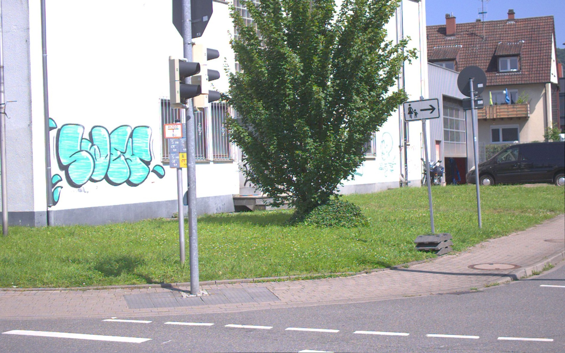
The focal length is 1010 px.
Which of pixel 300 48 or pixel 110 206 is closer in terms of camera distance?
pixel 300 48

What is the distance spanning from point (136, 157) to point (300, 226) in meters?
5.72

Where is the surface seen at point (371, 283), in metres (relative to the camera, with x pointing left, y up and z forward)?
(-1.22, -1.47, 13.52)

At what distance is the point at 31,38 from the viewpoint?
20732 mm

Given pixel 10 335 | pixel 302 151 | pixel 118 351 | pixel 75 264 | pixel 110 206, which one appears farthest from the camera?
pixel 110 206

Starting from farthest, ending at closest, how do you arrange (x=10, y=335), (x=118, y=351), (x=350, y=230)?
(x=350, y=230), (x=10, y=335), (x=118, y=351)

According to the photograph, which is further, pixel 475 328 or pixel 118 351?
pixel 475 328

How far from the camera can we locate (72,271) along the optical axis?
1361 cm

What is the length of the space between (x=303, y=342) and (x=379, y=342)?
720mm

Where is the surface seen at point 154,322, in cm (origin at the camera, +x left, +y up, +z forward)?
(135, -160, 1083)

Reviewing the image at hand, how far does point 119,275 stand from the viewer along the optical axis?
13.5 meters

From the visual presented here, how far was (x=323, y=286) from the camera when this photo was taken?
43.0 feet

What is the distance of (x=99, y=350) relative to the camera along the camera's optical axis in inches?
360

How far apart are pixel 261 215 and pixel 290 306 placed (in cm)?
1126

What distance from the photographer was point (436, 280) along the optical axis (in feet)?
45.0

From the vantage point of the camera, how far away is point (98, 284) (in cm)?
1315

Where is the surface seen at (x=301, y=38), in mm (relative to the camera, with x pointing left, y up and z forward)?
(-395, 2588, 19470)

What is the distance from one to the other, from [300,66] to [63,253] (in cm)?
554

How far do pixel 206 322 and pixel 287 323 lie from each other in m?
0.94

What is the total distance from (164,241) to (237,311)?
5.34 meters

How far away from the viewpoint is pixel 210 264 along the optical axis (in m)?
14.1

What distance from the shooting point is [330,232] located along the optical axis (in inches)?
708
